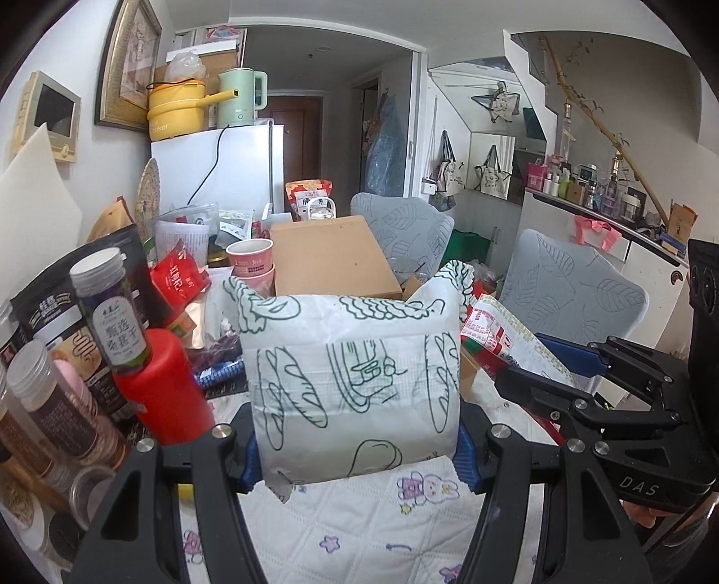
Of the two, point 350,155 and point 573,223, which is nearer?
point 573,223

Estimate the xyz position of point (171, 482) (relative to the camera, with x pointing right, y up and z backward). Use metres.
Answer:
(-0.058, -0.056, -0.057)

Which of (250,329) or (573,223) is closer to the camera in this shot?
(250,329)

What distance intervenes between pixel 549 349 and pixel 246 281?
432 millimetres

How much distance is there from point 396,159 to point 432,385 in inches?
86.31

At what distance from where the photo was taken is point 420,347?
75 millimetres

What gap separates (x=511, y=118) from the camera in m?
1.875

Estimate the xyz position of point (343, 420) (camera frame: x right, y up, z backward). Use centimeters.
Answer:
(-0.4, -3.1, -6.8)

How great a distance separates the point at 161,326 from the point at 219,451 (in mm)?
369

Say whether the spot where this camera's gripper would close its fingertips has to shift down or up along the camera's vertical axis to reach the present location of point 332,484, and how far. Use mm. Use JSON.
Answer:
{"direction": "down", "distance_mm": 176}

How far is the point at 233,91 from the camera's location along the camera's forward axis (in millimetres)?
606

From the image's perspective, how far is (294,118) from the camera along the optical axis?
3.088m

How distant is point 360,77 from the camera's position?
219.4 cm

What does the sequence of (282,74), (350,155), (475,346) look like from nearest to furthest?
(475,346) < (282,74) < (350,155)

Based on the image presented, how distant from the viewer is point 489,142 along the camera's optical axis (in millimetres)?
1970

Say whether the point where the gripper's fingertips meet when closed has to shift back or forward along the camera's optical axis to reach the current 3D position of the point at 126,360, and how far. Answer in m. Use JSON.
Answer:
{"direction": "forward", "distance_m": 0.061}

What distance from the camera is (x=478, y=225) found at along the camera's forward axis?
218.9 cm

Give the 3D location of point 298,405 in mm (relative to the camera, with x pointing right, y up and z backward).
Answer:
(-16, -27, -69)

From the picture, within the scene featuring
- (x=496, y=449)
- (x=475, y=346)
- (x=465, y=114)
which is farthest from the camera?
(x=465, y=114)

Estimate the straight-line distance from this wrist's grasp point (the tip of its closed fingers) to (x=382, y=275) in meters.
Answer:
0.409

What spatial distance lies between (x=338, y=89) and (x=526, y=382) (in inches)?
150.43

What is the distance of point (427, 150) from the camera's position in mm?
1779

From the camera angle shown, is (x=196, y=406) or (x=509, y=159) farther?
(x=509, y=159)

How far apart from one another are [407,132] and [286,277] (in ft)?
5.885

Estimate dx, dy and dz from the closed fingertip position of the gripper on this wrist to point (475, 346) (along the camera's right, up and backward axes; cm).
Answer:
(5.7, 1.4, 0.7)

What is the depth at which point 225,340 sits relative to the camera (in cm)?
40.3

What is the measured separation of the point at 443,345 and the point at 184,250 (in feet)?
1.776
